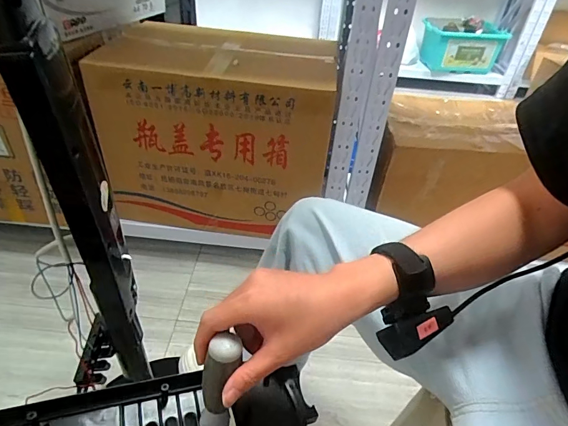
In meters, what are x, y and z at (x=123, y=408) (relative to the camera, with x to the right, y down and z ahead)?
(-0.152, 0.185, 0.369)

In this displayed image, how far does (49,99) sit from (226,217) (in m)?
0.840

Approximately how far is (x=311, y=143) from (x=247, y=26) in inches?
78.32

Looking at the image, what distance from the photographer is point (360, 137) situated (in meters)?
0.930

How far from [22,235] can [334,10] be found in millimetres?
2058

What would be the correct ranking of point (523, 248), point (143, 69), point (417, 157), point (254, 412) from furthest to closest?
point (417, 157) → point (143, 69) → point (254, 412) → point (523, 248)

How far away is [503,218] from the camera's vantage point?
1.192 ft

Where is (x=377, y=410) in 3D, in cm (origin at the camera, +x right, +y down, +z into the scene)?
(22.3, 46.8, 92.5)

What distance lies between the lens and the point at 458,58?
2.411 meters

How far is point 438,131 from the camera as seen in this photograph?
1078 millimetres

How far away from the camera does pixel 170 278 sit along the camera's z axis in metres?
1.215

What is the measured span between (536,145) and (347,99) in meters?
0.583

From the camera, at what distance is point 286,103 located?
2.887ft

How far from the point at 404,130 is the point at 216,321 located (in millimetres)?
886

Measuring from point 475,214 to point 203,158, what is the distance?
30.22 inches

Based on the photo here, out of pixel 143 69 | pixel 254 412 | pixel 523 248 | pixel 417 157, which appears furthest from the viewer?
pixel 417 157

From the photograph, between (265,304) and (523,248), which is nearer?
(265,304)

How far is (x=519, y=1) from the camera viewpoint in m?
2.302

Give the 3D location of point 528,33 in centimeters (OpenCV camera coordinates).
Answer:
(143.7, -105.6, 229.2)

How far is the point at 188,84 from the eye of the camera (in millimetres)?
896

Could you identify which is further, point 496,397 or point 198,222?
point 198,222

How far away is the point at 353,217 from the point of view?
57.5 cm

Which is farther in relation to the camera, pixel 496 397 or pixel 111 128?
pixel 111 128
